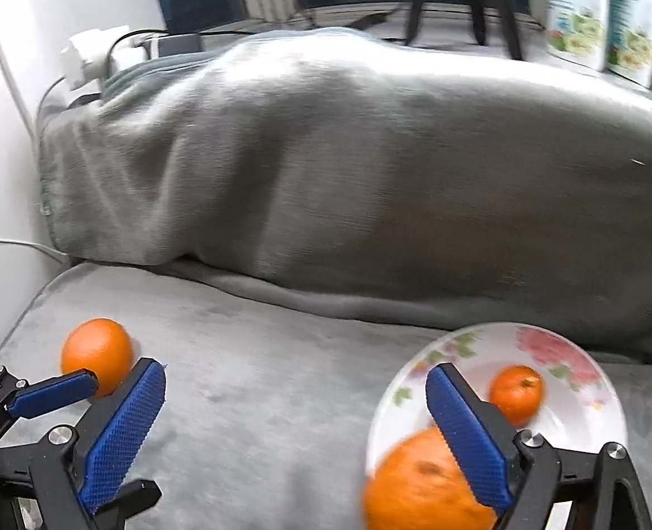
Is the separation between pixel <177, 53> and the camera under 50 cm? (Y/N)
Y

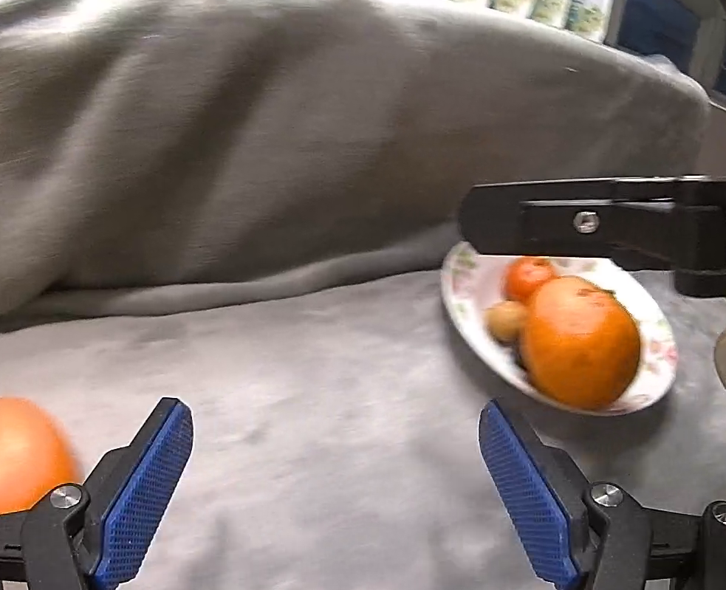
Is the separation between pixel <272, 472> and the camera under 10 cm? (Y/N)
N

